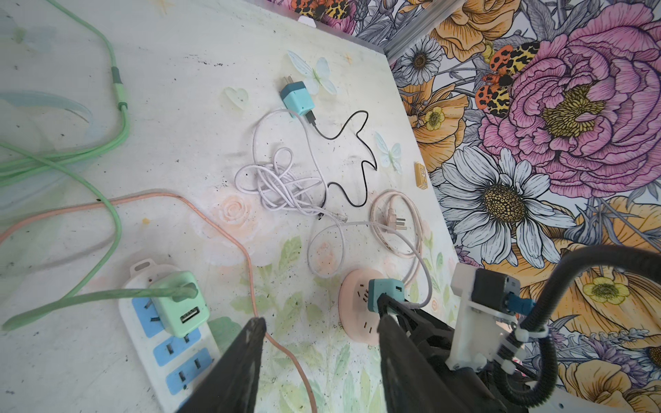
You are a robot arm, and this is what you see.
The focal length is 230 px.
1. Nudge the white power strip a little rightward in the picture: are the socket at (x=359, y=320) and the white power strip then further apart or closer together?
closer together
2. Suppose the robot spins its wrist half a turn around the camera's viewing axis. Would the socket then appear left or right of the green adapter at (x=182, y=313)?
left
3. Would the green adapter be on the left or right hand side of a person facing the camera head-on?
right
